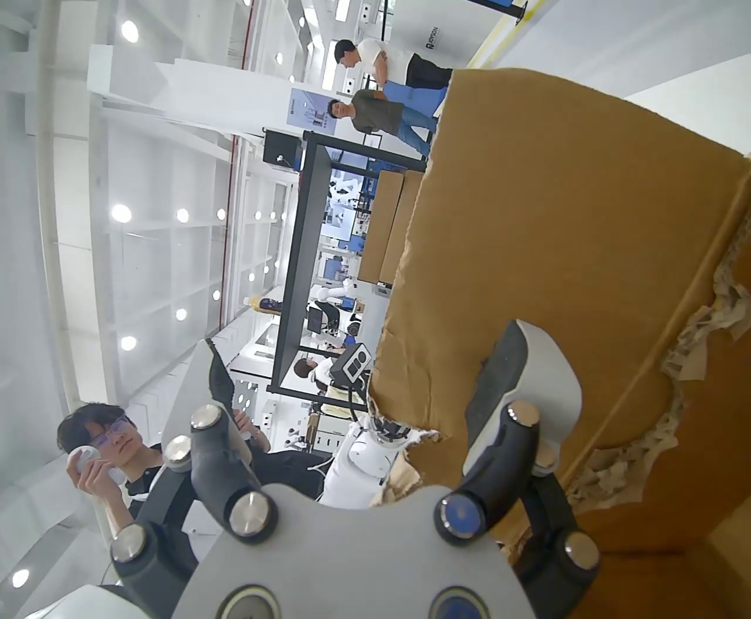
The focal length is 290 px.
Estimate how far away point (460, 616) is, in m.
0.04
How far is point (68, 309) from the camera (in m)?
3.28
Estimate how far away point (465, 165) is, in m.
0.12
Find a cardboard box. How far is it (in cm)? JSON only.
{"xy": [585, 218], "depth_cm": 11.3}
